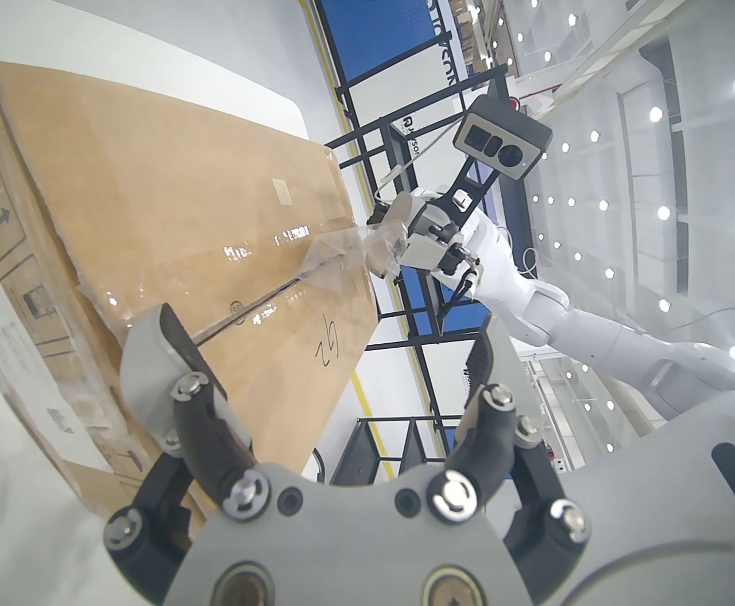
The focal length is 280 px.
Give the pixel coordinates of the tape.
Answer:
(338, 249)

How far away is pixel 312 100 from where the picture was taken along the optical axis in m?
2.14

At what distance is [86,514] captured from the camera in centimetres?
18.7

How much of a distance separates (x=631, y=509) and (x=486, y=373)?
1.169ft

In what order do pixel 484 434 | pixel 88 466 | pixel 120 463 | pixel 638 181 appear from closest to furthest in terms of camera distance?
1. pixel 484 434
2. pixel 120 463
3. pixel 88 466
4. pixel 638 181

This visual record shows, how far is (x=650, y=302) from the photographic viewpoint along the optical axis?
3.85m

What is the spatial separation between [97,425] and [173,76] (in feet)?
1.34

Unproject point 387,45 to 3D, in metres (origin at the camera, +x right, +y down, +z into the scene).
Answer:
(0.330, -2.409, 2.397)

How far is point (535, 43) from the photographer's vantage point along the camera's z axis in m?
3.72

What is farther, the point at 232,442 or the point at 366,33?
the point at 366,33

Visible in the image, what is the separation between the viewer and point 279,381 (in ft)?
0.59

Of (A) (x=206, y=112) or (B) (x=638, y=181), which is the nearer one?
(A) (x=206, y=112)

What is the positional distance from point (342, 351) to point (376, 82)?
10.457 ft

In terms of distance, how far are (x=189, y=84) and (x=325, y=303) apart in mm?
356

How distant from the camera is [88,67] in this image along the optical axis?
22.9 centimetres

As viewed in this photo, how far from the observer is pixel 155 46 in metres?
0.30

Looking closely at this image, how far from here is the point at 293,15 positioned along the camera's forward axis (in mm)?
2070

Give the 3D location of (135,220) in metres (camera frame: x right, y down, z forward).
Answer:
(-0.089, -0.036, 0.109)
